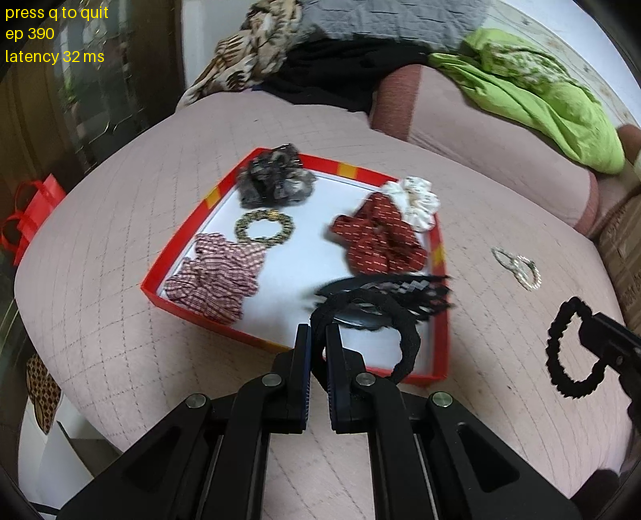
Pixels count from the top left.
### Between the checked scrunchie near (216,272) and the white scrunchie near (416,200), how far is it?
approximately 24.1 centimeters

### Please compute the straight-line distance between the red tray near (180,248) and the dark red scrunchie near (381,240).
approximately 20.5 centimeters

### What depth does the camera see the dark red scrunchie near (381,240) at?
approximately 24.2 centimeters

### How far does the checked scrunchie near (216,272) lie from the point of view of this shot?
approximately 19.0 centimeters

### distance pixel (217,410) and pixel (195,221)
approximately 22.2 centimeters

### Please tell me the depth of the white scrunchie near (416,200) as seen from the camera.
approximately 28.1 centimeters

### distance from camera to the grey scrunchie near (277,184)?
approximately 25.5 centimeters

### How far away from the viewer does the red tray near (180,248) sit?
approximately 22.2 centimeters

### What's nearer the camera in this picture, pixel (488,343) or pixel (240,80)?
pixel (488,343)

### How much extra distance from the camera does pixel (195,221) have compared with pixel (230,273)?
approximately 4.5 centimeters

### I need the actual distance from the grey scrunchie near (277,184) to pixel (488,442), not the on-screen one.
approximately 27.0 centimeters

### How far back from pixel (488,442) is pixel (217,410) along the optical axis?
approximately 2.4 centimeters

